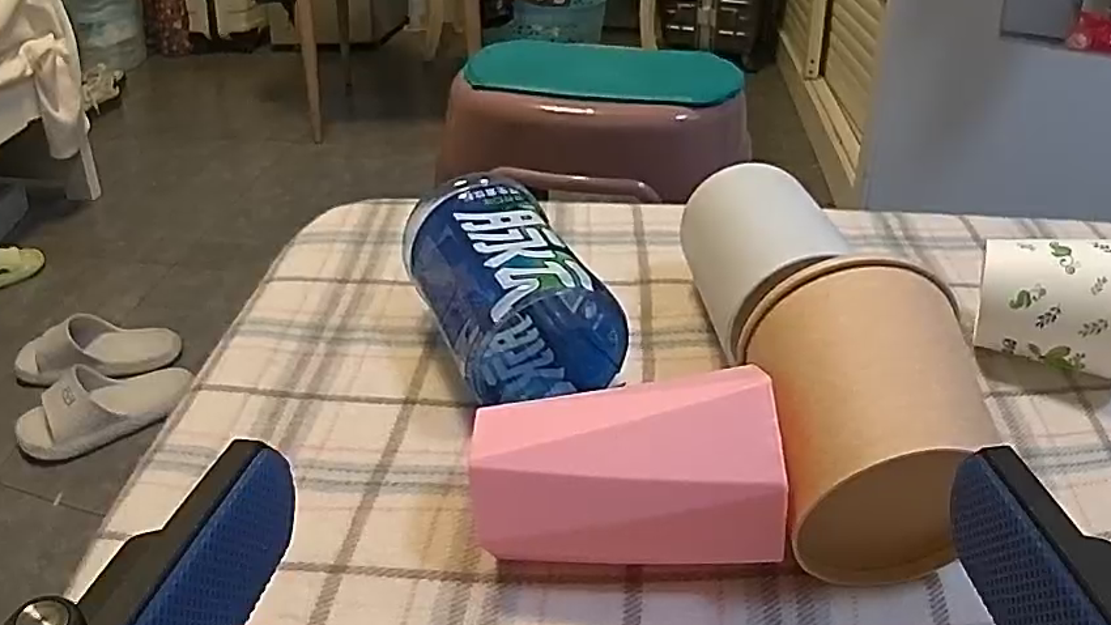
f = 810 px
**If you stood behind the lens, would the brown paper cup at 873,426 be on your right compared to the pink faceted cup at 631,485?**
Yes

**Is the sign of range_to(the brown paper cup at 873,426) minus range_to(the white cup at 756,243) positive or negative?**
Negative

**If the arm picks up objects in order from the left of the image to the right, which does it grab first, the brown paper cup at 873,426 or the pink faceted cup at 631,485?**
The pink faceted cup

